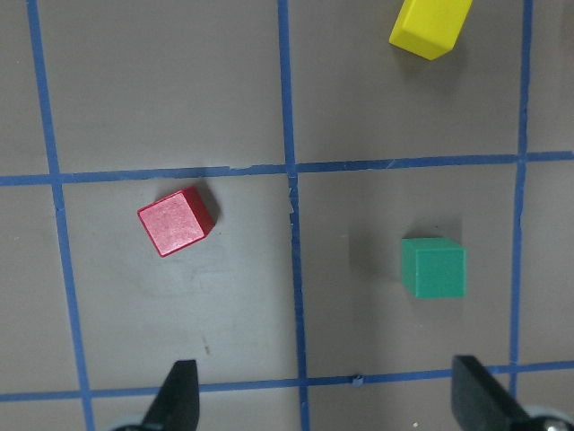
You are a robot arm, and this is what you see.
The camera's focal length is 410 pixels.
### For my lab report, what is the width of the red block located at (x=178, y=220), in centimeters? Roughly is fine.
Close to 6cm.

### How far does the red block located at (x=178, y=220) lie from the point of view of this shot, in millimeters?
The depth is 368mm.

